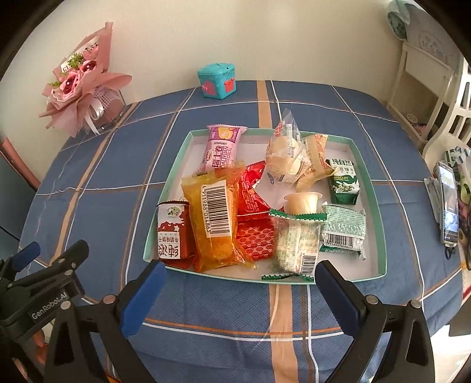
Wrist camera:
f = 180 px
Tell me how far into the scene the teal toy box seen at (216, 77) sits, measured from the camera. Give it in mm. It's 353 mm away.
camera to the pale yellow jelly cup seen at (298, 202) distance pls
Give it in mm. Somewhere near 202 mm.
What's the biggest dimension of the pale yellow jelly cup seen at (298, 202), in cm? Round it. 4 cm.
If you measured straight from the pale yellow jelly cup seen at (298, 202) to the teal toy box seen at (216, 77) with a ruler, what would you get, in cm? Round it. I'd say 36 cm.
